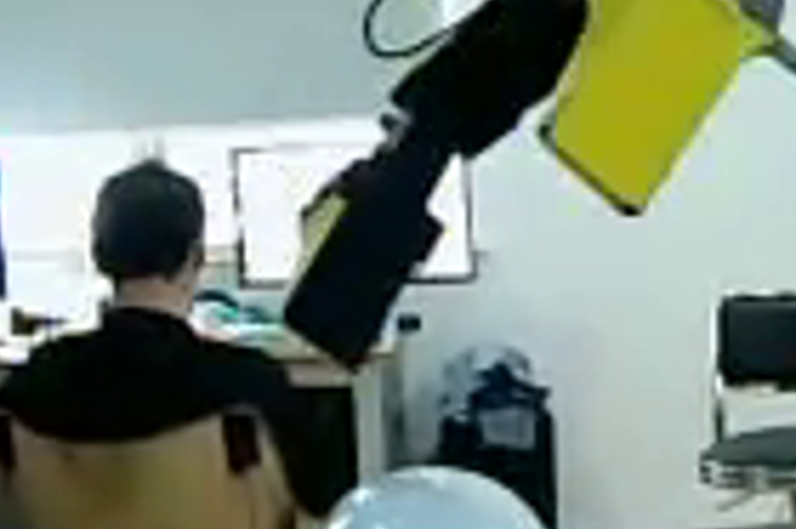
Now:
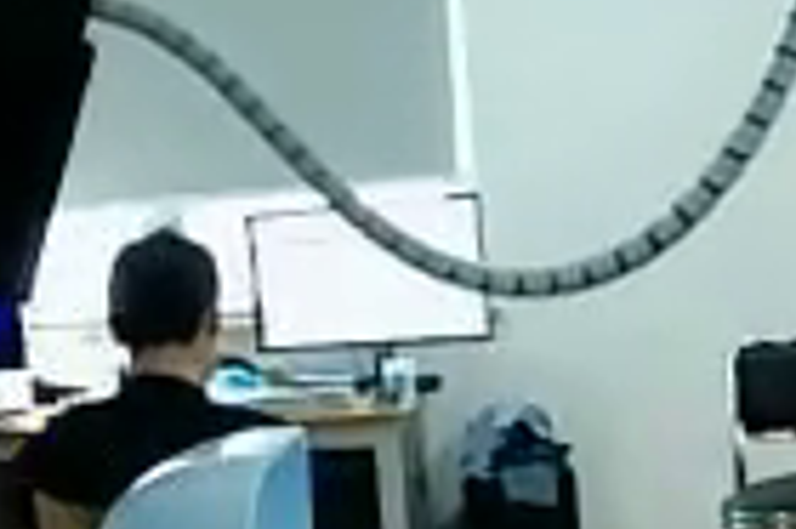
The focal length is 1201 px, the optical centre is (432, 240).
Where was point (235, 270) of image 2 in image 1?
[220, 203]
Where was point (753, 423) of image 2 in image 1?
[733, 376]
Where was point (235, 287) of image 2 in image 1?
[220, 221]
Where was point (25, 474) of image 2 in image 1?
[3, 405]
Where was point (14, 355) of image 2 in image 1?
out of view
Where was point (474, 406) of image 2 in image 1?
[454, 347]
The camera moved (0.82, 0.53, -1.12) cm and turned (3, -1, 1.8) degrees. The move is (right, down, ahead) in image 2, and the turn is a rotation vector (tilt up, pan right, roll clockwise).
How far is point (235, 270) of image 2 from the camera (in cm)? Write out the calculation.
In image 1: (220, 203)
Lens distortion: small
Corrected for the turn = (220, 203) rotated by (-3, 1, -1.8) degrees = (242, 272)
Parallax in x = 242 − 235 = 7 px, too small to triangulate
Depth by eye ≈ 291.4 cm
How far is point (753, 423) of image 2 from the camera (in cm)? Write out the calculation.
In image 1: (733, 376)
Lens distortion: too large to triangulate
Depth by eye ≈ 197.4 cm
